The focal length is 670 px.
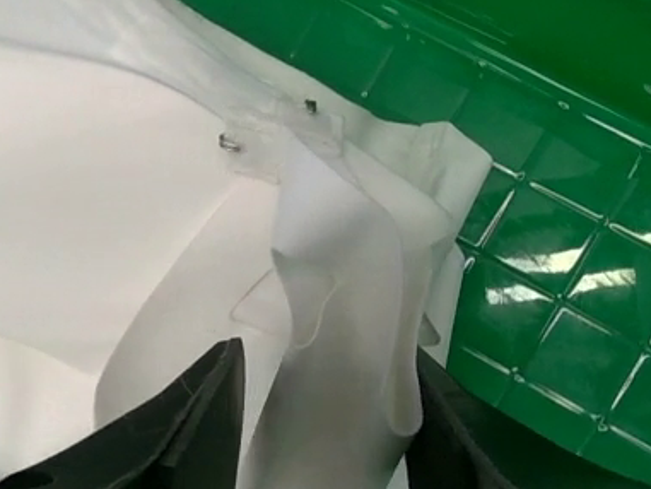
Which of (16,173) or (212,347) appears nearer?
(212,347)

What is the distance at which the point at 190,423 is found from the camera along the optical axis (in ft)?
0.31

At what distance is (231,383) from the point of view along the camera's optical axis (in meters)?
0.13

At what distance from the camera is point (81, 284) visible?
166 mm

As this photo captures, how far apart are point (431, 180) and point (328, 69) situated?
52 millimetres

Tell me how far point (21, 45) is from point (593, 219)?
0.529ft

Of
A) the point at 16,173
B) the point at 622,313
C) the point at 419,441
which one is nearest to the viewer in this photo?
the point at 419,441

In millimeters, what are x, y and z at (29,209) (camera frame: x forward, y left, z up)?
(162, 72, 8)

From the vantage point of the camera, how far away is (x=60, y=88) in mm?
153

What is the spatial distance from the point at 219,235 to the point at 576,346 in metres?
0.11

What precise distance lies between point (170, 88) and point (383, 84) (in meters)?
0.08

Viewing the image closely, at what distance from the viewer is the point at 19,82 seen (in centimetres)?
15.4

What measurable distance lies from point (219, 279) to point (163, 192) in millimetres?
24

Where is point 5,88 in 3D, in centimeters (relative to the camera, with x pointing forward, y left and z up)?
(15.5, 7.4, 3.6)

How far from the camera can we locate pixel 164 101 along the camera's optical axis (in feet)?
0.49

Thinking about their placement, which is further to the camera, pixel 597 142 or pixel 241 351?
pixel 597 142

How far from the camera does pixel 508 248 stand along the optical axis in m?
0.20

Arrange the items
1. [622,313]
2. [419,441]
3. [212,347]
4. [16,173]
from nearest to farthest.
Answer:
[419,441] < [212,347] < [16,173] < [622,313]

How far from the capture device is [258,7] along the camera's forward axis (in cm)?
22.2

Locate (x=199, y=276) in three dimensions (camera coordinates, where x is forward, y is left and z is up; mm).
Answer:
(156, 29, -7)

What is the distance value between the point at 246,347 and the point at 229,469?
0.03m

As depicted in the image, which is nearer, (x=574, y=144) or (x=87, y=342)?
(x=87, y=342)

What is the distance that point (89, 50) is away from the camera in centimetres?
15.1
